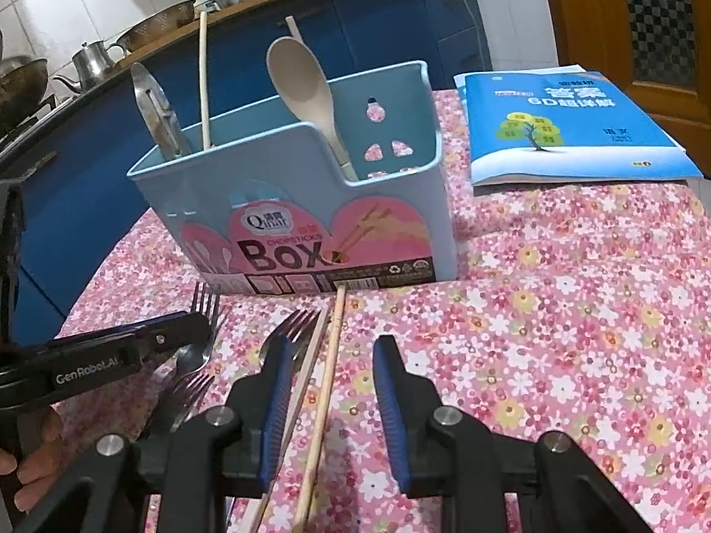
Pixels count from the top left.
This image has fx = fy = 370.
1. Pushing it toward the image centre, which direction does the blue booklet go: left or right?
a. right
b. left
b
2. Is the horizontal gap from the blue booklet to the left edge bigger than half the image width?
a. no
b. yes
b
